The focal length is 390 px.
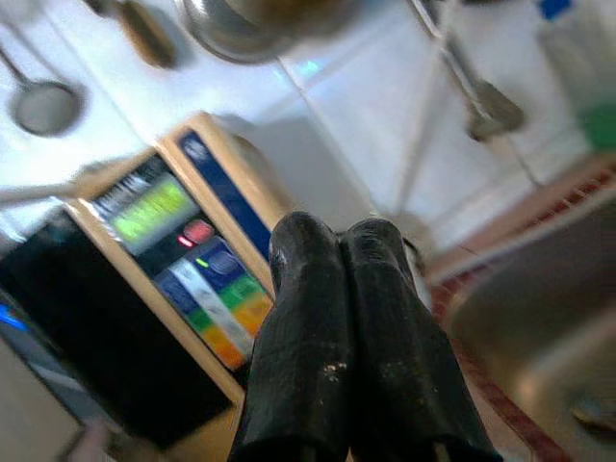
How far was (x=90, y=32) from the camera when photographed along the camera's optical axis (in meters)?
0.456

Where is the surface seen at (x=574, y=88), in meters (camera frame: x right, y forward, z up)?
(0.318, 0.461, 0.174)

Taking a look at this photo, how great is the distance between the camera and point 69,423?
0.879ft

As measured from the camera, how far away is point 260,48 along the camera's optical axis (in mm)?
449

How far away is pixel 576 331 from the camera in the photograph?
431mm

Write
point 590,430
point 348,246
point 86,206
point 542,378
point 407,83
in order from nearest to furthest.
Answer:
point 348,246 → point 86,206 → point 590,430 → point 542,378 → point 407,83

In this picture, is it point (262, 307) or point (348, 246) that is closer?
point (348, 246)

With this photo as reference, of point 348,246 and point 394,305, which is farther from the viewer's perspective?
point 348,246

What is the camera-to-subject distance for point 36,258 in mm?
326

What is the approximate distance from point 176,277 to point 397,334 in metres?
0.298

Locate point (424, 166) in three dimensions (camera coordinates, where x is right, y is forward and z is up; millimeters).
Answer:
(150, 501, 85)

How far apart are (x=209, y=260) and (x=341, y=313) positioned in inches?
11.07

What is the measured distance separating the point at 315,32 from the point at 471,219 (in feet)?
1.020

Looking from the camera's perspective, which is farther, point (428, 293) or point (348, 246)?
point (428, 293)

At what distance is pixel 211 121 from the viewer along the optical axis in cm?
33.0

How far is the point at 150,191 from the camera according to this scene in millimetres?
320

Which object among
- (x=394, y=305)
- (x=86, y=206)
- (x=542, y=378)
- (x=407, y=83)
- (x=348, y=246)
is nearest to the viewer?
(x=394, y=305)

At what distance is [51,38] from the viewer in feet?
1.492

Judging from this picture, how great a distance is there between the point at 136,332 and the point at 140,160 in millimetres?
148

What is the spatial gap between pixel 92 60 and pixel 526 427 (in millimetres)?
557

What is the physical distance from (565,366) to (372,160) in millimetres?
318

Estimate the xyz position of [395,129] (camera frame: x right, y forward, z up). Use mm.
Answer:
(109, 493, 131)

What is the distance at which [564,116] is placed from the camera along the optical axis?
1.660 feet
